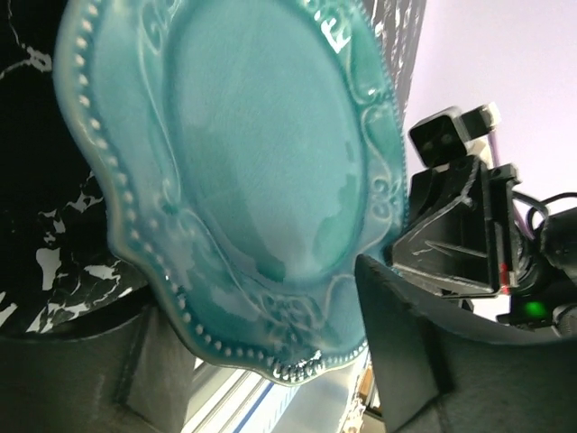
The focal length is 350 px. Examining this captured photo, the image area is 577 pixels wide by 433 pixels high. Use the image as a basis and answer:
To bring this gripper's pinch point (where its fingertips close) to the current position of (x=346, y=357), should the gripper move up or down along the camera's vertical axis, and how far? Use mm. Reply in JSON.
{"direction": "down", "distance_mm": 42}

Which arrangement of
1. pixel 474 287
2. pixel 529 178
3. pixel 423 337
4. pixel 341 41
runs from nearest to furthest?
pixel 423 337 → pixel 341 41 → pixel 474 287 → pixel 529 178

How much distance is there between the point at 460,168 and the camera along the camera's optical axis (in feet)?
0.847

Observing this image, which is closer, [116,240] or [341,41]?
[116,240]

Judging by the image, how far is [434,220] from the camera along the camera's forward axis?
0.738ft

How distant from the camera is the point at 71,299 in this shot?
12.0cm

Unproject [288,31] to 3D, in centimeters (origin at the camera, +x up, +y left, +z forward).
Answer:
(9.0, 0.0, 16.6)

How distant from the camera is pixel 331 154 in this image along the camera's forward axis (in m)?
0.192

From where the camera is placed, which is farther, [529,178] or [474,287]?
[529,178]

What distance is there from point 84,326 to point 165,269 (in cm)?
2.4

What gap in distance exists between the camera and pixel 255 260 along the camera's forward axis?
14.6cm

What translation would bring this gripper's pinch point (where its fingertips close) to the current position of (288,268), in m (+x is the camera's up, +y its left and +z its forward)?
(-0.003, -0.001, 0.011)

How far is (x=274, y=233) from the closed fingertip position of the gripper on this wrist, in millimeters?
16

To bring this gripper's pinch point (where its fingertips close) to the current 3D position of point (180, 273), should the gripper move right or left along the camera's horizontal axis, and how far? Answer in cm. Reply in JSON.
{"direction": "left", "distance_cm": 2.8}

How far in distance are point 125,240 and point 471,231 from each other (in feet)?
0.742

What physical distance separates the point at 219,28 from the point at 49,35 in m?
0.058

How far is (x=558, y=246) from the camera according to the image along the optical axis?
0.880ft

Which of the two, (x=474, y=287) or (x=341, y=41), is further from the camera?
(x=474, y=287)

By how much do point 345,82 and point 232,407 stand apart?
23.6 centimetres

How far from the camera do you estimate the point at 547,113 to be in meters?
0.541

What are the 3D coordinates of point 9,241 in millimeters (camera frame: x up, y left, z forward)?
(-6, 79, 98)

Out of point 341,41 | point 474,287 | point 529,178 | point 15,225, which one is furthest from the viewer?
point 529,178

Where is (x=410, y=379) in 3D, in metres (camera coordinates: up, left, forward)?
(-0.040, -0.030, 0.087)

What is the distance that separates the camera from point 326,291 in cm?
17.1

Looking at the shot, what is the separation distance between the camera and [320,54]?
0.186 meters

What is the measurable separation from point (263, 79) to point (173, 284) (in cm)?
10.1

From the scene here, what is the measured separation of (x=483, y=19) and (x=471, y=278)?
0.500 meters
